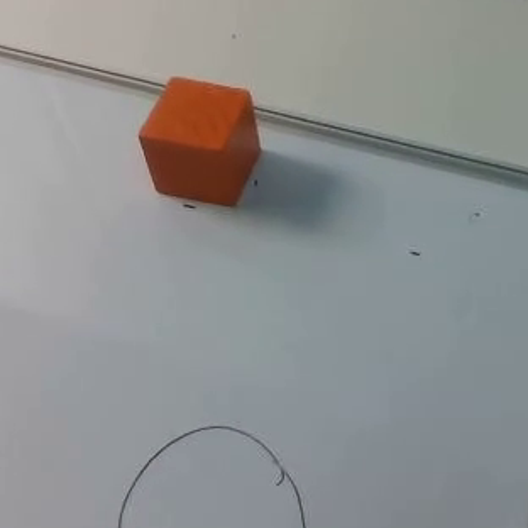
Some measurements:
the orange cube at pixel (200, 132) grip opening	7.4 centimetres.
